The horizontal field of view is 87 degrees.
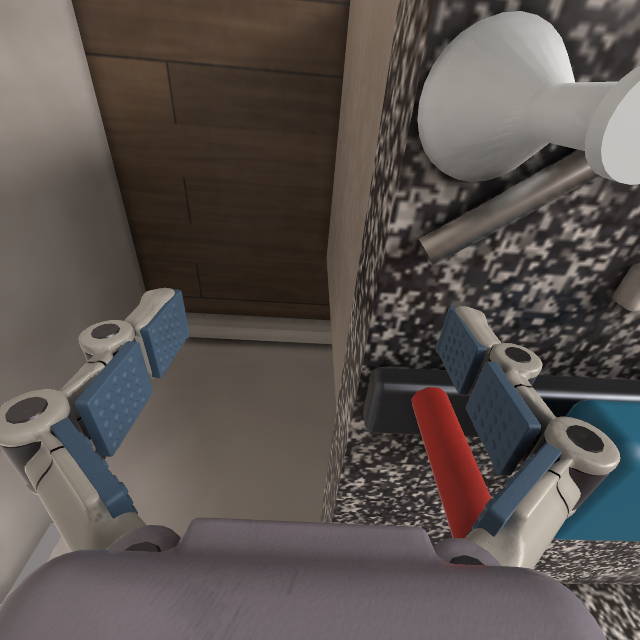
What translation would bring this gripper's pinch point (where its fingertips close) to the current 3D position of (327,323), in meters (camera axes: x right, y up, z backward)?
(0.031, -0.014, -1.150)

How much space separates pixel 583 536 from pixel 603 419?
6.7 cm

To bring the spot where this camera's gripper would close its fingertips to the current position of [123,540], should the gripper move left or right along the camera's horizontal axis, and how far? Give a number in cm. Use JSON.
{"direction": "left", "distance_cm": 3.1}

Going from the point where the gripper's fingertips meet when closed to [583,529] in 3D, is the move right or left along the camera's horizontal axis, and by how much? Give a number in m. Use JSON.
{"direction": "right", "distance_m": 0.126}

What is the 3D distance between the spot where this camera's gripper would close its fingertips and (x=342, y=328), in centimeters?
43.8

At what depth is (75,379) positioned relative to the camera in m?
0.090

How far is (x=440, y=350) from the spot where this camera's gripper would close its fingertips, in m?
0.055

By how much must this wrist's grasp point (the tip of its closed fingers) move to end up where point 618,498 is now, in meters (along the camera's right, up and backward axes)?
(0.128, -0.076, -0.001)

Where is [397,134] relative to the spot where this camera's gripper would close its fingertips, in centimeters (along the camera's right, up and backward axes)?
(3.8, 8.5, -1.3)

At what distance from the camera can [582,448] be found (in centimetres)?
7.9

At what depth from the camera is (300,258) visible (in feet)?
3.803

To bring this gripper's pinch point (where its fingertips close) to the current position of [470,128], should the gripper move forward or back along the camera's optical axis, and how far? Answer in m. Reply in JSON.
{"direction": "back", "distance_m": 0.027}

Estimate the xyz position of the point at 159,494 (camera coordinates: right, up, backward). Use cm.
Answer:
(-37.8, -41.1, -78.7)

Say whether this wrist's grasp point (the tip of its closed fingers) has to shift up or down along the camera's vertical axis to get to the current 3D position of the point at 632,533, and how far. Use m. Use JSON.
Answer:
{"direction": "down", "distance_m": 0.102}

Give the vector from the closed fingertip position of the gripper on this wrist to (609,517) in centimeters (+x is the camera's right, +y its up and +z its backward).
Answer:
(13.3, -8.9, -1.1)

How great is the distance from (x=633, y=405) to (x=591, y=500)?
0.045 metres

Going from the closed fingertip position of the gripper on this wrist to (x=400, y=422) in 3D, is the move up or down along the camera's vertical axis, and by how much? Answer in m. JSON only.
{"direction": "down", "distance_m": 0.057}

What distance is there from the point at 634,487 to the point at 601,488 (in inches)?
0.46

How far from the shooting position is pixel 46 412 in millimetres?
78

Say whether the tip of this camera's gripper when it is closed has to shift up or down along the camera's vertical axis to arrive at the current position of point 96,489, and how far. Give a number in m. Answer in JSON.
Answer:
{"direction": "down", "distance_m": 0.033}
